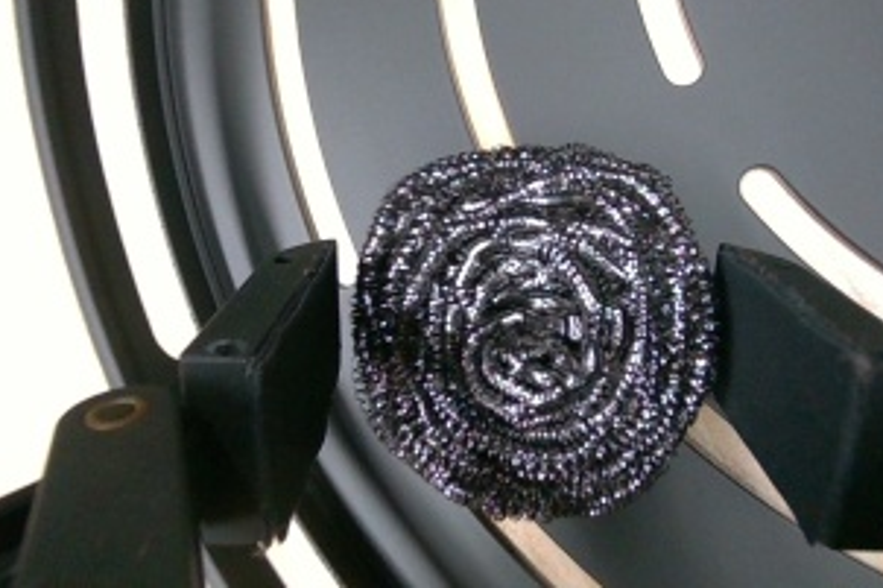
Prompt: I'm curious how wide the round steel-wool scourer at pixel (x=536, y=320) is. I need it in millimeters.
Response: 49 millimeters.

